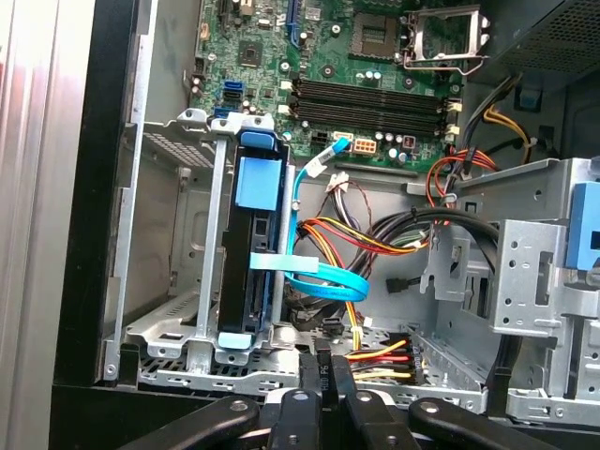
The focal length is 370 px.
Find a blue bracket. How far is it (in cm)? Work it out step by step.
Location: (584, 232)
Edge pixels: (583, 183), (583, 269)
Size in the image = 269 - 183 = 86 px
True size ≈ 4.5 cm
Depth = focal length · true size / size in the image = 370 · 4.5 / 86 = 19.4 cm
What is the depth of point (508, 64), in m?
0.316
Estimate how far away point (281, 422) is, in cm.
9.4
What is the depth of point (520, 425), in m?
0.190
